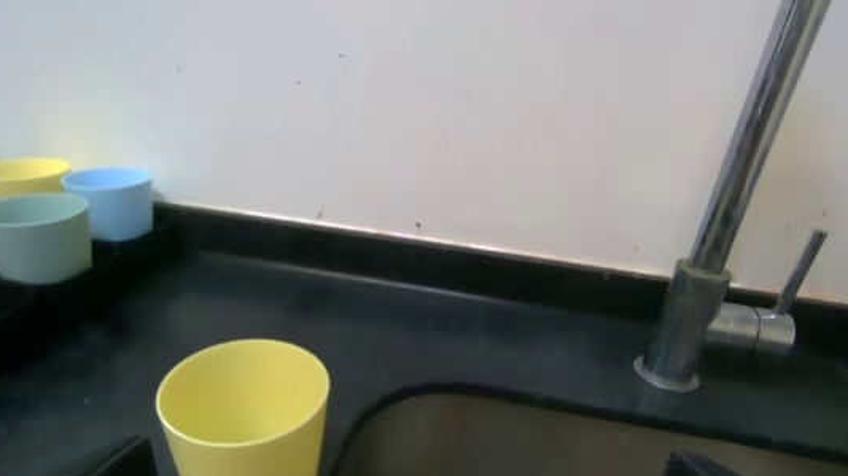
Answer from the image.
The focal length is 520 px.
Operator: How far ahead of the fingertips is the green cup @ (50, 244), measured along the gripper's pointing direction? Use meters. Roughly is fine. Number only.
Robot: 0.28
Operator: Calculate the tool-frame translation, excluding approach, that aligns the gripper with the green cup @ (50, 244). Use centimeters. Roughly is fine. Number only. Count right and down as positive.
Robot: (-28, 8)
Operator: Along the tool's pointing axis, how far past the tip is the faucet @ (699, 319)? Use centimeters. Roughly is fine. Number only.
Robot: 24
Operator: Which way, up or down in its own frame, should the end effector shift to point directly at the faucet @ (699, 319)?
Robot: down
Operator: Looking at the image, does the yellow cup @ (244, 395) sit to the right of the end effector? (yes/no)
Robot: no
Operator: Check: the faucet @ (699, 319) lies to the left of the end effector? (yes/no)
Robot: no
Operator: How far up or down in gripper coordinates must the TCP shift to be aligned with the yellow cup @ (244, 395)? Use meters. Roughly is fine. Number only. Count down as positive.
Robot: 0.10
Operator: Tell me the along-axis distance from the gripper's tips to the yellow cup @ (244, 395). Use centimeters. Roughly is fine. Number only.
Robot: 14
